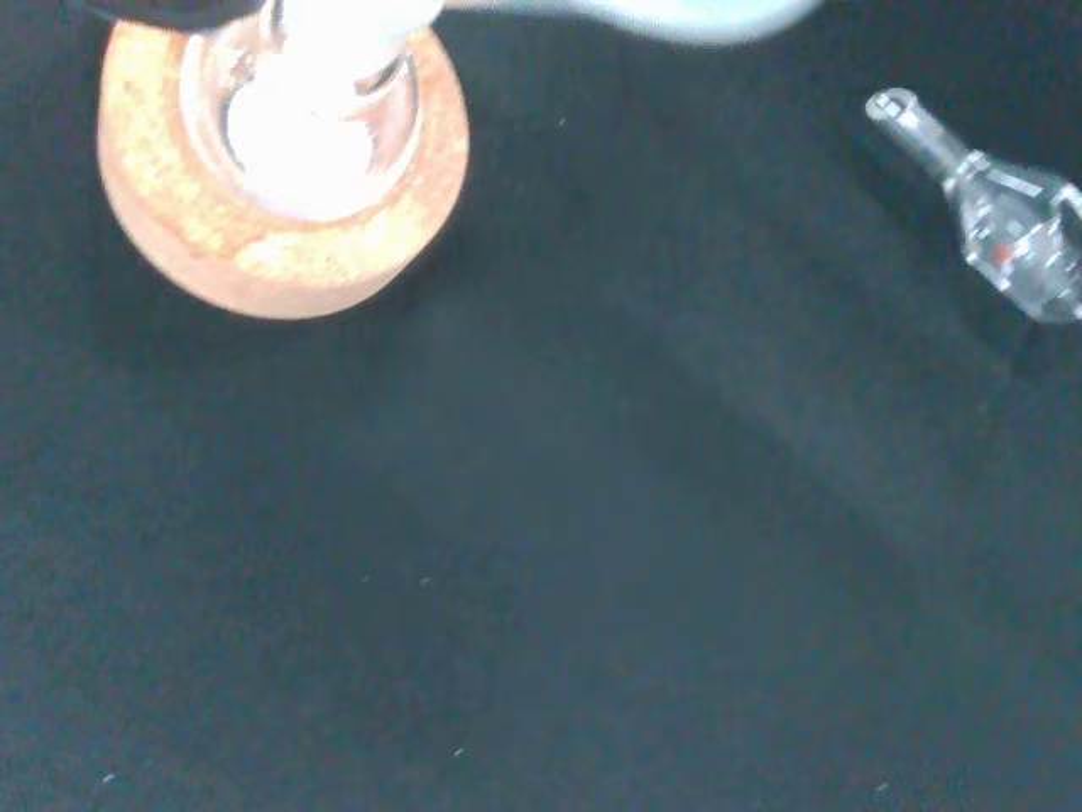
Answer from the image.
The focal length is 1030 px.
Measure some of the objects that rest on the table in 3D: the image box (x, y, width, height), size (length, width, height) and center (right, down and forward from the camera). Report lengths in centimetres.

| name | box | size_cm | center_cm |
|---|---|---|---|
| round cork stand | [98, 24, 370, 296] | [7.9, 6.0, 2.9] | [-5.8, -5.1, 24.0] |

